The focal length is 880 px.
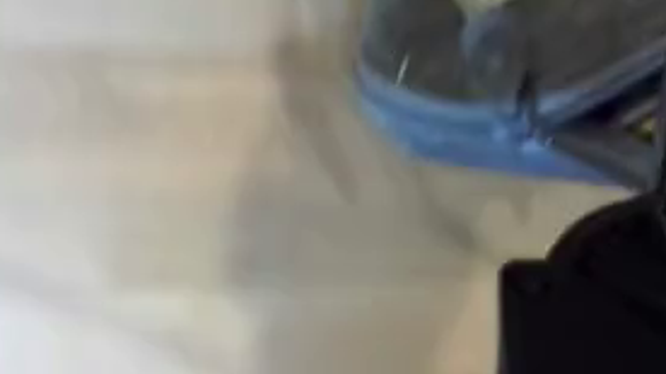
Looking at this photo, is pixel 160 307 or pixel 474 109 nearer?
pixel 474 109

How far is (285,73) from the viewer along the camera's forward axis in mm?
340

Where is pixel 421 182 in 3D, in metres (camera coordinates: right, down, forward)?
(0.036, -0.002, 0.358)

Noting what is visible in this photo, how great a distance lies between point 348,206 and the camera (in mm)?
357

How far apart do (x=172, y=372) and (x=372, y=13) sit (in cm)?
16.3

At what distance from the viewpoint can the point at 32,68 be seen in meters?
0.33

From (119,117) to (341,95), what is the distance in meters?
0.08

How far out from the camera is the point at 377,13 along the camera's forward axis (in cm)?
31.8

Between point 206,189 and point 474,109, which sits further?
point 206,189

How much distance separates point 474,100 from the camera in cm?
27.9

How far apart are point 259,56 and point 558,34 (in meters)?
0.12

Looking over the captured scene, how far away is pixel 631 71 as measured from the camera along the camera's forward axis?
0.854 ft

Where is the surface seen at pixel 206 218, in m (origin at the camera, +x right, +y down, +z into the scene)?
(-0.047, 0.012, 0.351)

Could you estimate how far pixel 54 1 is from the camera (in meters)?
0.32

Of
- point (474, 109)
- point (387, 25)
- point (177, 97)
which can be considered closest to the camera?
point (474, 109)

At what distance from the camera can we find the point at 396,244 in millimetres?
365

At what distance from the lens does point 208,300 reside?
0.36 m

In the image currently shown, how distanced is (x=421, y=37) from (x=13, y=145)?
15.0 centimetres

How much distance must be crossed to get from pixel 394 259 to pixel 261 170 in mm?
66

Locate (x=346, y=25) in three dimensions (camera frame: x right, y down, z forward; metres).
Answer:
(0.006, -0.061, 0.337)

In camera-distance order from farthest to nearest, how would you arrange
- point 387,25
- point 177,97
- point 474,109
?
point 177,97
point 387,25
point 474,109
